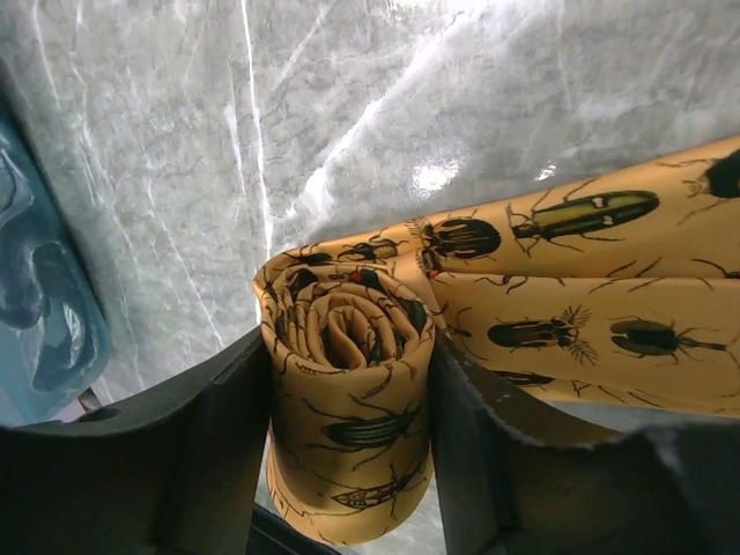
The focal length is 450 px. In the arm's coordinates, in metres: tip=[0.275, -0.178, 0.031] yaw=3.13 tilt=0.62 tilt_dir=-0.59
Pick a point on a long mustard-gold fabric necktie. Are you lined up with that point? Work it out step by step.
Long mustard-gold fabric necktie: pixel (592, 289)
Spot straight below the gripper: (350, 334)
Offset right in the image: about 0.065 m
Offset up in the image: about 0.034 m
Image right, in the arm's axes = (cos(yaw), sin(yaw)) = (cos(3.13), sin(3.13)) = (-1.000, 0.012)
Image up, in the arm's axes = (-sin(yaw), cos(yaw)) = (-0.012, -1.000)
Move = offset right * image right + offset up * image up = 0.065 * (-1.000, 0.012) + 0.034 * (-0.012, -1.000) = (-0.065, -0.033) m
Target = tip + move = (0.275, -0.178) + (-0.065, -0.033) = (0.210, -0.211) m
Distance to move = sqrt((-0.065)^2 + (-0.033)^2) = 0.073 m
Lined up (within 0.02 m)? 0.073 >= 0.02, so no
